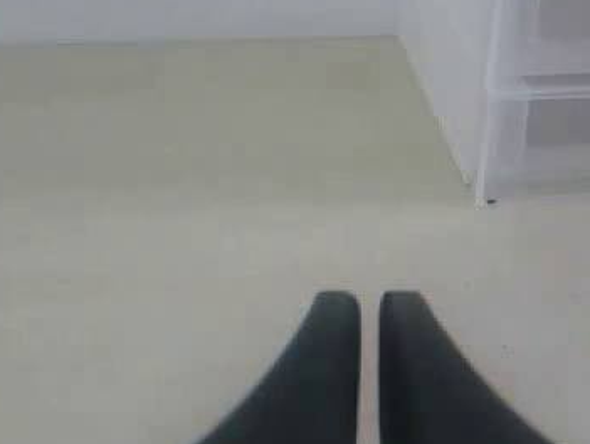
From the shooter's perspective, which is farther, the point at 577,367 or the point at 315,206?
the point at 315,206

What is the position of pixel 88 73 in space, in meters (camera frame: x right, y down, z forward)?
(-0.153, -0.112, 0.631)

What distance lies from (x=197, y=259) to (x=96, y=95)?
0.209 m

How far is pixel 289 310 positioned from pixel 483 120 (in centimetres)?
15.5

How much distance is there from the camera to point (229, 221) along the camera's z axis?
18.79 inches

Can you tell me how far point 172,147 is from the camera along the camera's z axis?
0.544 metres

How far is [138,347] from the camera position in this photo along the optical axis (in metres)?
0.399

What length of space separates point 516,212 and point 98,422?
10.05 inches

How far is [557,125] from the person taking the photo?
0.466 meters

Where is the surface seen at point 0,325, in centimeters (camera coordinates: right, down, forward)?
(-13.8, 4.8, 41.4)

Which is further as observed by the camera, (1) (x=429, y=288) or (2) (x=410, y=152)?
(2) (x=410, y=152)

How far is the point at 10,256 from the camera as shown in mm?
456

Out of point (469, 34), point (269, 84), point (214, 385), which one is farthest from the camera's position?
point (269, 84)

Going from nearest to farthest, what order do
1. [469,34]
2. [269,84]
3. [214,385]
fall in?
1. [214,385]
2. [469,34]
3. [269,84]

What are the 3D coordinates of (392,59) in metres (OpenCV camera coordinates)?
(0.077, -0.129, 0.646)

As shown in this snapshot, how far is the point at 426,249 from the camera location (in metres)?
0.452

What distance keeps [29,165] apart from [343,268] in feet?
0.707

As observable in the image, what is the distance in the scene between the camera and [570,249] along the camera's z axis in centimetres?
44.8

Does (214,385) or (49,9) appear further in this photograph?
(49,9)

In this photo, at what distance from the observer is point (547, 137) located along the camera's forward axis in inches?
18.50

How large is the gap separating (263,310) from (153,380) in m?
0.063

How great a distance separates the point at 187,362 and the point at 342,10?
0.375m

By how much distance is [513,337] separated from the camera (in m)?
0.396
